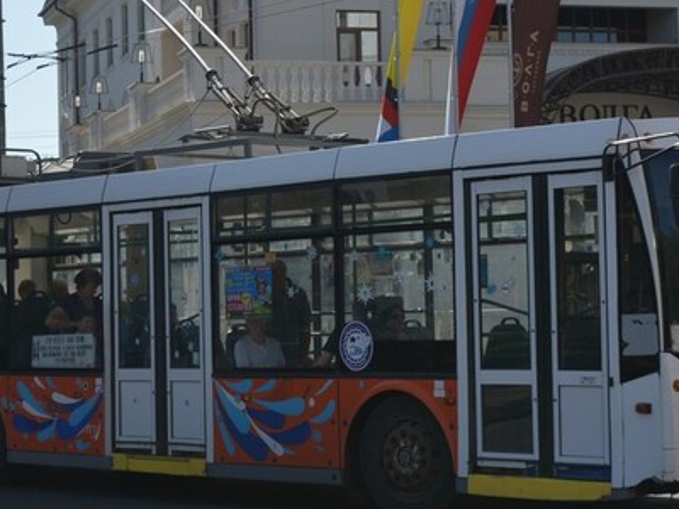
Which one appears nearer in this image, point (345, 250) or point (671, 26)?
point (345, 250)

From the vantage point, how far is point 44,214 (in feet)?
61.2

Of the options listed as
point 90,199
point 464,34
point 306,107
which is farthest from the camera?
point 306,107

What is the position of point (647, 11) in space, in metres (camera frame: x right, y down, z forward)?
(6.46, -5.11, 40.57)

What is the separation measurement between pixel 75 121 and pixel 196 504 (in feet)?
129

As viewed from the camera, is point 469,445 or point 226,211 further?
point 226,211

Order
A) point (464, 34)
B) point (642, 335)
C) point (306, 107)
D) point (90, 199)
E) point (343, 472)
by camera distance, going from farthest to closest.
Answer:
1. point (306, 107)
2. point (464, 34)
3. point (90, 199)
4. point (343, 472)
5. point (642, 335)

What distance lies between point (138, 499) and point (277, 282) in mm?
2981

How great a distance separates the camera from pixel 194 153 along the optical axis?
1874cm

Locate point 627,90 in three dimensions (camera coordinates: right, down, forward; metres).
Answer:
(5.48, -3.12, 36.85)

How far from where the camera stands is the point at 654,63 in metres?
34.9

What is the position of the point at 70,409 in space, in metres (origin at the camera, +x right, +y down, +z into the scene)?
(-2.50, 1.44, 18.20)

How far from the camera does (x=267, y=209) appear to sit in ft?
52.8

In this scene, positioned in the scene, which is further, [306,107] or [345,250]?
[306,107]

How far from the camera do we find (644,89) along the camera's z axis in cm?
3678

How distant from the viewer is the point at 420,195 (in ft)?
48.0

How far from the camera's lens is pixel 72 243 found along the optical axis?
59.8ft

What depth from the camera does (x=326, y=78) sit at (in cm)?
3438

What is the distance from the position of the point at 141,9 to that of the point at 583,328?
37.0 m

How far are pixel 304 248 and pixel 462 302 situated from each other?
193 cm

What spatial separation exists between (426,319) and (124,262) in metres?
4.04

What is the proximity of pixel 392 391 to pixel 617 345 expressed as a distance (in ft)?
7.75

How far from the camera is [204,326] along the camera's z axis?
16.7 meters
